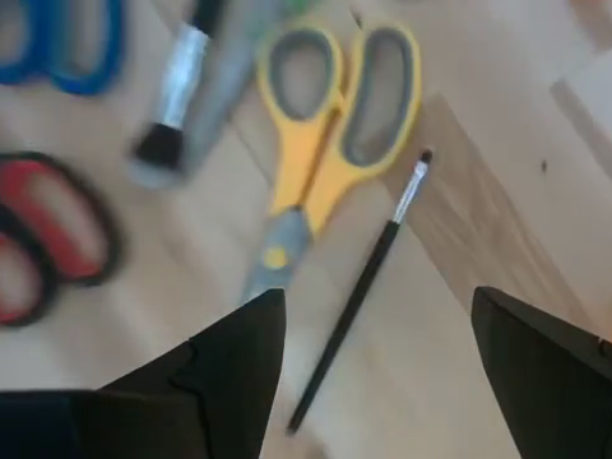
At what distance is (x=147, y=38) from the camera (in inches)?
8.14

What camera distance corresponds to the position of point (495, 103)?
18.5 cm

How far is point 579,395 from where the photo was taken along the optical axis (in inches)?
2.43

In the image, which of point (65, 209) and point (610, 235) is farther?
point (65, 209)

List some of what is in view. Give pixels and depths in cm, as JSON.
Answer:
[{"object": "thin black paintbrush", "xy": [358, 292], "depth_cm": 18.7}, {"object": "yellow-handled scissors", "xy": [315, 144], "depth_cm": 18.4}]

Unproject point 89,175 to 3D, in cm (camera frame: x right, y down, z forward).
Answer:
(-10.2, -2.6, 20.6)

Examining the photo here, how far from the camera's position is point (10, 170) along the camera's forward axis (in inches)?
7.94

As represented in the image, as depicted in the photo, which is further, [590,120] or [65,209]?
[65,209]

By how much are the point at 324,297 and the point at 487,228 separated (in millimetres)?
82

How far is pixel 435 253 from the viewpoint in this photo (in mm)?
185

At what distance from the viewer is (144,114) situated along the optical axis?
0.672ft

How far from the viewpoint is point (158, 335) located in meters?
0.198

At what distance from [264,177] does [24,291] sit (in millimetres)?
124

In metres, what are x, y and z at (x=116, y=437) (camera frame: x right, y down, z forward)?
(-0.018, 0.020, 0.041)

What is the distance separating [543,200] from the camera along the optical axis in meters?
0.180

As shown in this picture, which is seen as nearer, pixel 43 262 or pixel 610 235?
pixel 610 235

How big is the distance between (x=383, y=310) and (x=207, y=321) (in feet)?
0.267

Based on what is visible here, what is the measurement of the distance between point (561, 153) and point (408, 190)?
2.90 inches
